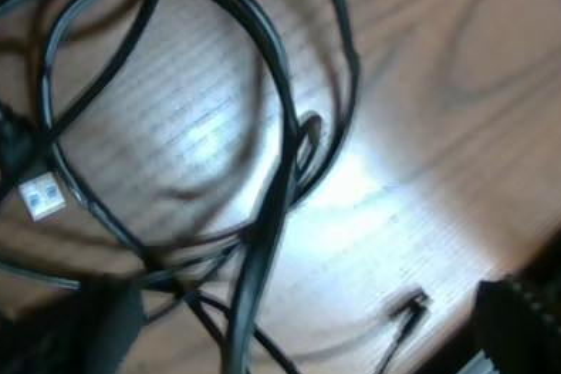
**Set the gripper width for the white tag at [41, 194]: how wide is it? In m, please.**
About 0.013 metres.

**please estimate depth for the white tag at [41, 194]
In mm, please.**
It's 167 millimetres away.

